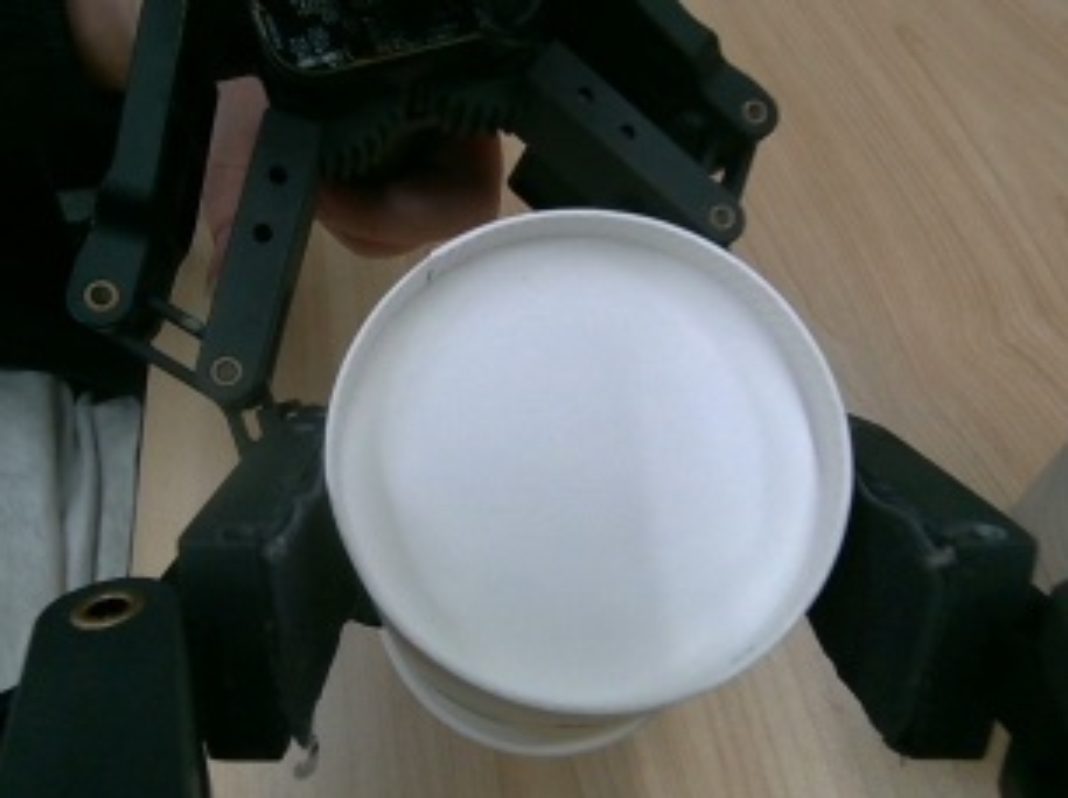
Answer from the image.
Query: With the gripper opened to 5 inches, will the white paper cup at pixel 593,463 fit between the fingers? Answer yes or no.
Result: yes
